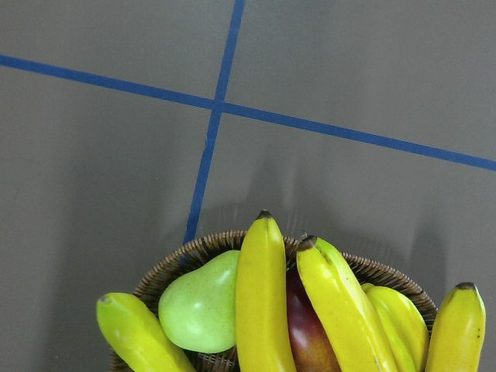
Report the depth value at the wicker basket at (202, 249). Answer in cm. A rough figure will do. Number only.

32

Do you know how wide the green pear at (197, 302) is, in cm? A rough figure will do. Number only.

6

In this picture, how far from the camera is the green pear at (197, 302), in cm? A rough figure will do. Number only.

29

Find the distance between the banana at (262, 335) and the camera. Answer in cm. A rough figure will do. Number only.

27

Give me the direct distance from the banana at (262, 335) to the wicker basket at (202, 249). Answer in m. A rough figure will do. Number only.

0.09

